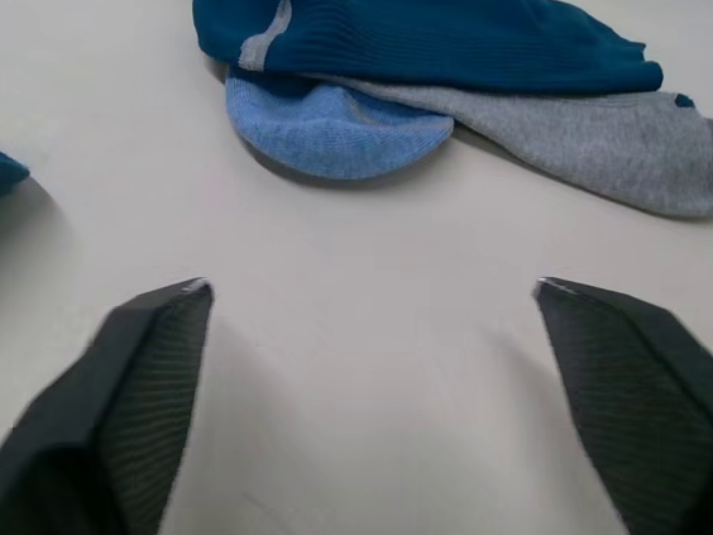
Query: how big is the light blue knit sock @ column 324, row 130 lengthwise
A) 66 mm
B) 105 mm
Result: A
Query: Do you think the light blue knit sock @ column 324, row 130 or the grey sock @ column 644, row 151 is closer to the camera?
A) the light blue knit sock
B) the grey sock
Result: A
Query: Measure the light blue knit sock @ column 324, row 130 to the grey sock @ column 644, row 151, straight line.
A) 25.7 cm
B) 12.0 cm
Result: B
